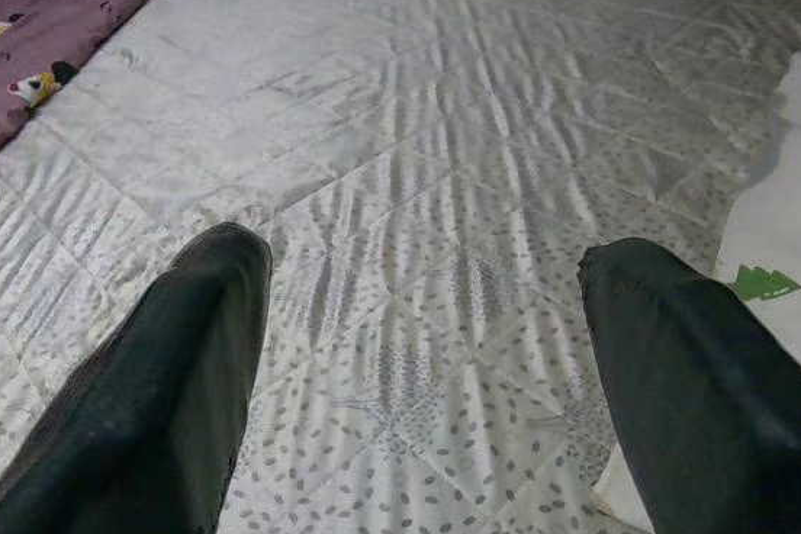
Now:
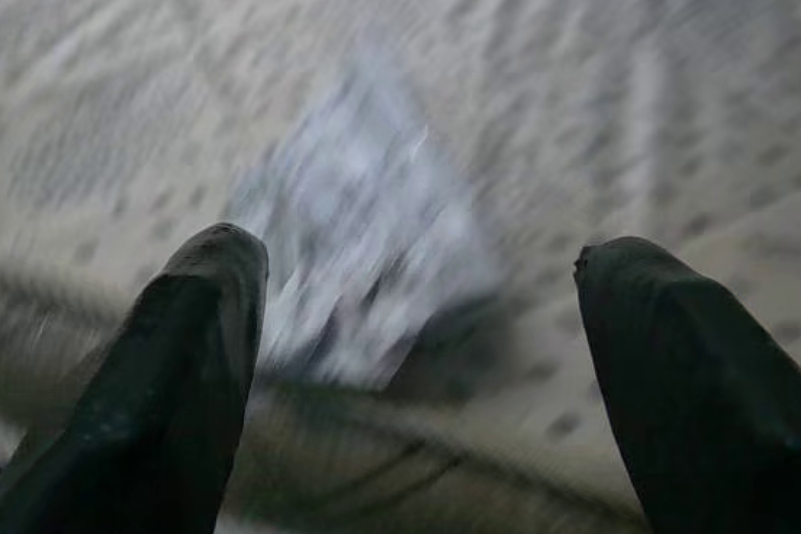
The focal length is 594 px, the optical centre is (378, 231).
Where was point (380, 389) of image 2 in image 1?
out of view
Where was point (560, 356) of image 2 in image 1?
out of view
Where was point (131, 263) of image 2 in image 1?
out of view
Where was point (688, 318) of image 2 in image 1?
on the gripper
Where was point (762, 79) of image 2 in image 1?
[444, 459]
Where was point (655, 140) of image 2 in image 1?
[390, 531]
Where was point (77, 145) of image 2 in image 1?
out of view
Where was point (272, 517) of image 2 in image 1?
out of view
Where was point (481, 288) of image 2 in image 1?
out of view
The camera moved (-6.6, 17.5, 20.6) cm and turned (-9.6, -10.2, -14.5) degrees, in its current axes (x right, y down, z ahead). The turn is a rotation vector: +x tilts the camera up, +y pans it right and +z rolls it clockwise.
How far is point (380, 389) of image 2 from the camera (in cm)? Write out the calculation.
Same point in image 1: out of view, so can't triangulate
Depth ~ 16.2 cm
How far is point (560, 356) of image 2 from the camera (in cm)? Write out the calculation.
Same point in image 1: out of view, so can't triangulate
Depth ~ 16.9 cm
